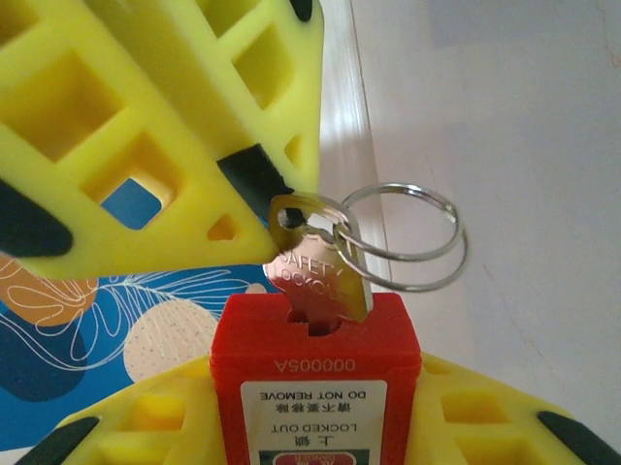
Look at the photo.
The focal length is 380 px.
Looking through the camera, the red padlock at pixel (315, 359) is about 7 centimeters away.
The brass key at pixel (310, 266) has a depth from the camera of 7 centimeters.
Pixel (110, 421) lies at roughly 6 centimeters from the camera.
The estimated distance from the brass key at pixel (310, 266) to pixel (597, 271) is 17 centimeters.
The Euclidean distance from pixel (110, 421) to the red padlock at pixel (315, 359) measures 4 centimeters.
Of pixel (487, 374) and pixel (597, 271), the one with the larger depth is pixel (487, 374).
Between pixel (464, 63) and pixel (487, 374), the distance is 24 centimeters.
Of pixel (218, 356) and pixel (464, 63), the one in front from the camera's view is pixel (218, 356).
